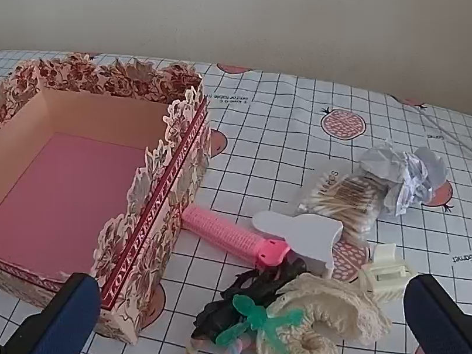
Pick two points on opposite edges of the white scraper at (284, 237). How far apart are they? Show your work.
Actual span ≈ 6.9 cm
Edges: (258, 231), (332, 248)
Span in pixels = √((332 - 258)² + (248 - 231)²) = 76 px
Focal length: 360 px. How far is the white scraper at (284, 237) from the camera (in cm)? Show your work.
Depth = focal length × actual span / span in pixels = 360 × 6.9 / 76 = 32.7 cm
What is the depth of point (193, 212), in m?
0.33
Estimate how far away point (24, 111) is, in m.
0.36
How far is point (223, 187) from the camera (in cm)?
38.9
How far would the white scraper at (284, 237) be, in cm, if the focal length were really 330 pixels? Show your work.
Depth = focal length × actual span / span in pixels = 330 × 6.9 / 76 = 30.0 cm
